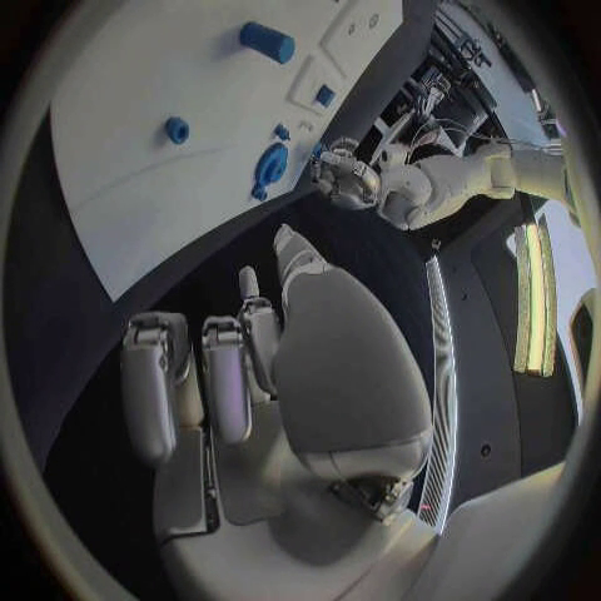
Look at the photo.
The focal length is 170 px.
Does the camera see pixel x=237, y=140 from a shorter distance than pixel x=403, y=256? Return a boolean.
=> True
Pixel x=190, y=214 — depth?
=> 16.2 centimetres.
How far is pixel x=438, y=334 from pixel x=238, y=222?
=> 198.1 centimetres.
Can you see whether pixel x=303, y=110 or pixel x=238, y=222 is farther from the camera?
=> Pixel x=238, y=222.
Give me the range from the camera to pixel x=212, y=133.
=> 10.6 centimetres.
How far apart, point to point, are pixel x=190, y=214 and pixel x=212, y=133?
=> 8.2 centimetres.
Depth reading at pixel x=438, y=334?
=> 137.4 centimetres.
